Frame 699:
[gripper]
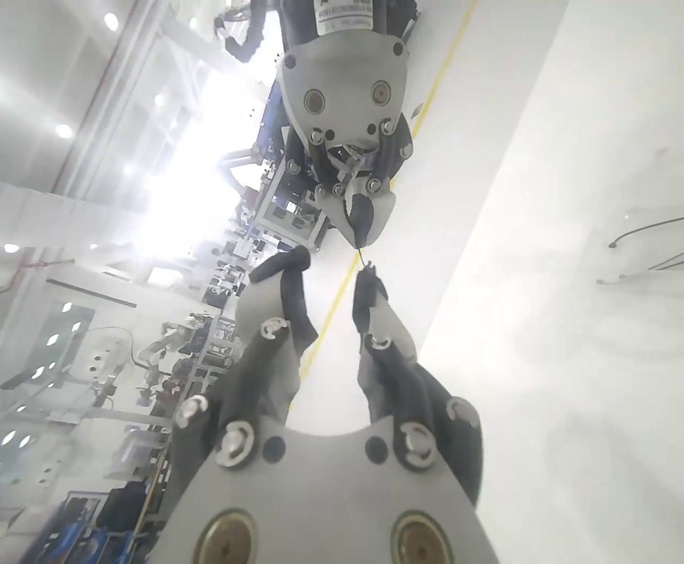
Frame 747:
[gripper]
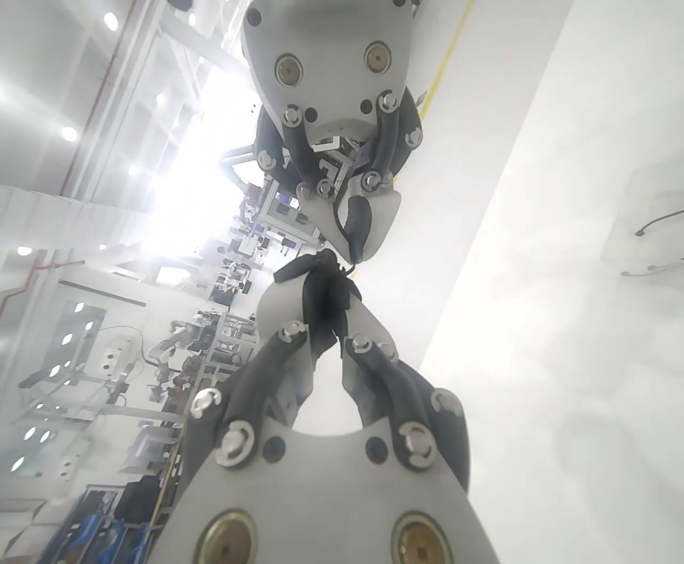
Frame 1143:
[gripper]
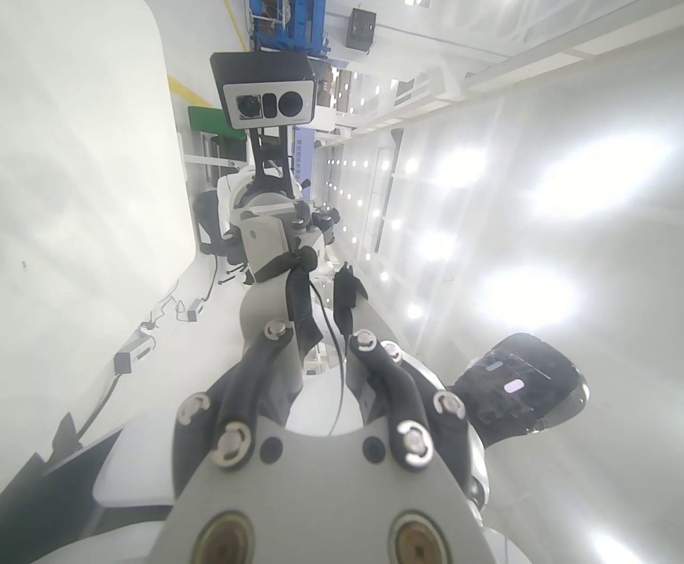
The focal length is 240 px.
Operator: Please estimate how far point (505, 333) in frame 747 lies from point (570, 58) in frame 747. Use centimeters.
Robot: 42.9
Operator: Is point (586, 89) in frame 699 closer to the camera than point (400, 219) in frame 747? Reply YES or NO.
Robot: YES
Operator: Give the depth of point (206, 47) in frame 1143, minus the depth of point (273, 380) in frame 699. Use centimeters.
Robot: 252.3
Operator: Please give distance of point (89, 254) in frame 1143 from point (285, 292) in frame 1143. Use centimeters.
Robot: 43.7
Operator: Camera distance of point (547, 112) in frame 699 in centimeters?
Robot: 38.0
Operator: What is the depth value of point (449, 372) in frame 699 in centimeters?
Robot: 35.5
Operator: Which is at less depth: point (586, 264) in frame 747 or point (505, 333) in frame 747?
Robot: point (586, 264) in frame 747
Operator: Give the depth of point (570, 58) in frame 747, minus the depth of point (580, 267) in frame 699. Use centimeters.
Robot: 8.8
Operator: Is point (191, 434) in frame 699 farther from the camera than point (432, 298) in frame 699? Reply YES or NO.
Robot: NO
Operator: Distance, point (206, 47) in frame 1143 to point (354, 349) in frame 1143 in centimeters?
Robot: 384.0
